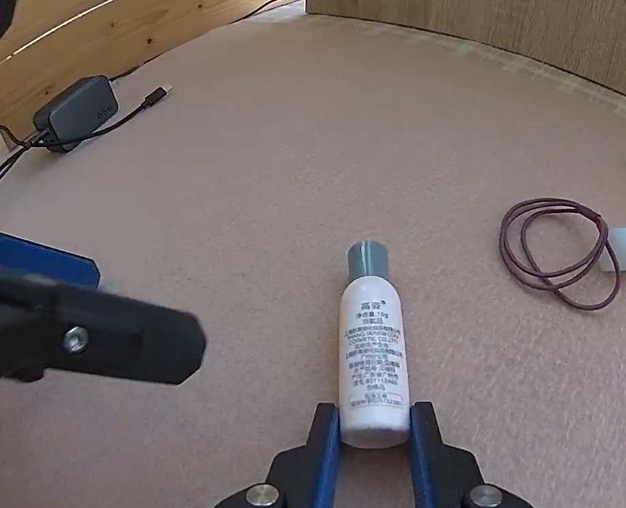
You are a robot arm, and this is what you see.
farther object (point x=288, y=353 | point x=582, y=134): point x=582, y=134
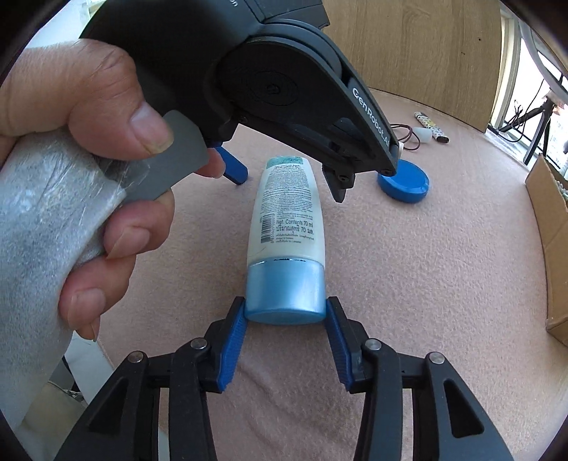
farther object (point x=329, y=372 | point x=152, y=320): point x=152, y=320
